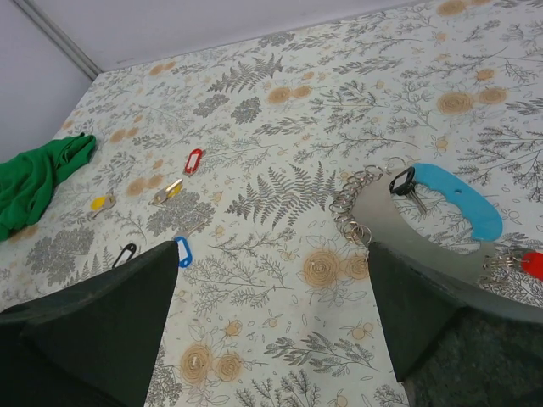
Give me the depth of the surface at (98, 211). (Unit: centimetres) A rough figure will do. 57 cm
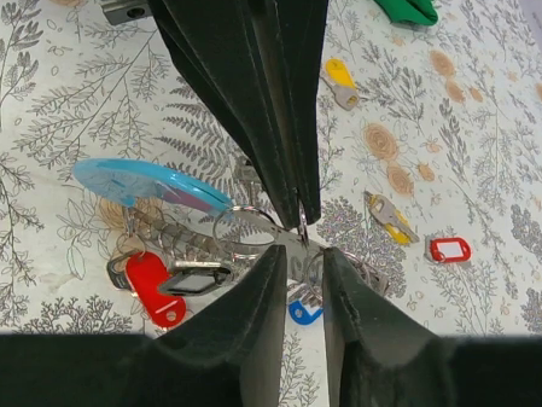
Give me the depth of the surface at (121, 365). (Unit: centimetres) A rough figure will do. 3 cm
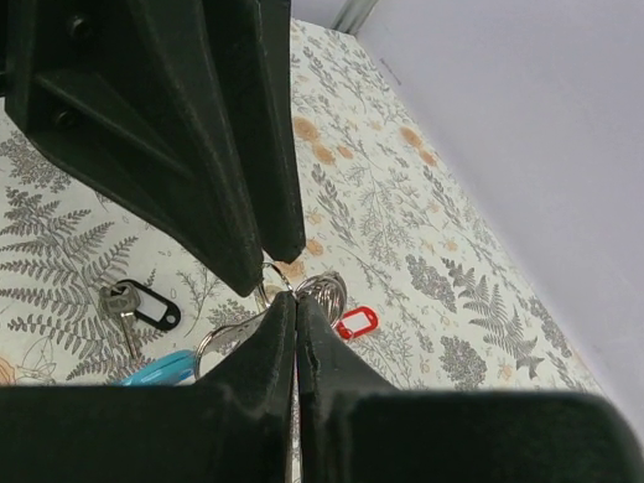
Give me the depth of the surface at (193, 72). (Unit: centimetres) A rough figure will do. 11 cm
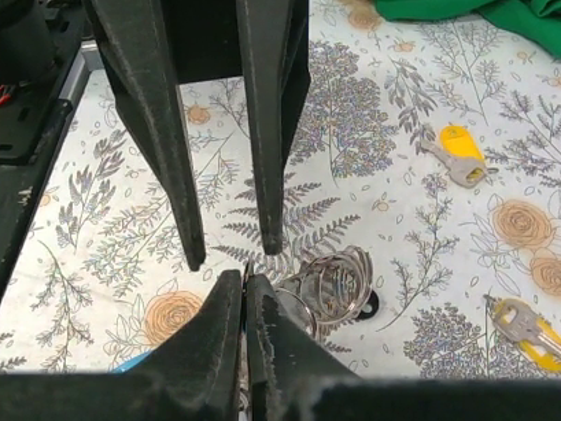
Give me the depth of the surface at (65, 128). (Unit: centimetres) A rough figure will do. 42 cm
